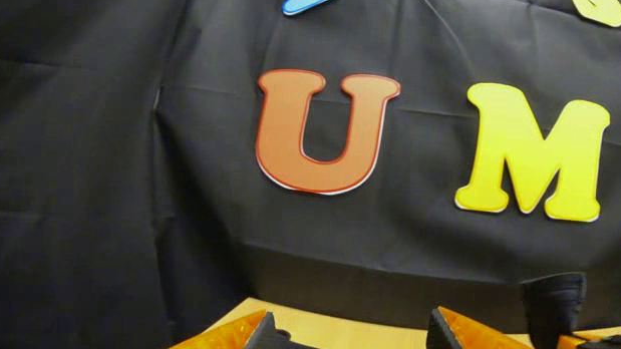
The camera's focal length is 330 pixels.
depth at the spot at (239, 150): 72 cm
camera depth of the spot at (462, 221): 58 cm
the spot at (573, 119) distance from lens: 50 cm
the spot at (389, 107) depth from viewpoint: 62 cm
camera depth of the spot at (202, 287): 79 cm
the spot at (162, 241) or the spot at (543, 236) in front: the spot at (543, 236)
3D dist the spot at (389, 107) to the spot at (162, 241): 66 cm
